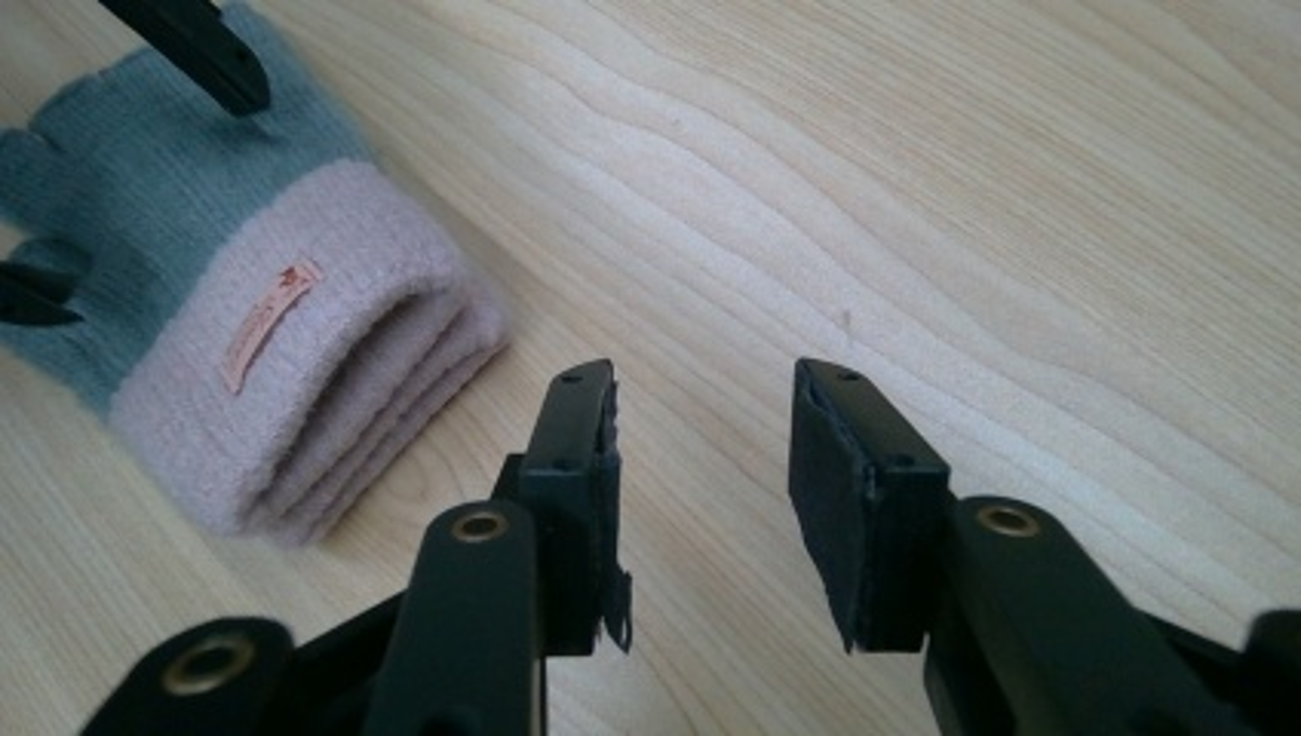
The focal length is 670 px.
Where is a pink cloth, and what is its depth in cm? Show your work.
Pixel: (265, 455)
Endpoints: (174, 495), (432, 221)
Size in pixels = √((432 − 174)² + (495 − 221)²) = 376 px
Real size ≈ 8.0 cm
Depth = focal length × real size / size in pixels = 670 × 8.0 / 376 = 14.3 cm
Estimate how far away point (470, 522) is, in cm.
7.0
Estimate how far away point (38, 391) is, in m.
0.185
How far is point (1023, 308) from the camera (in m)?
0.169
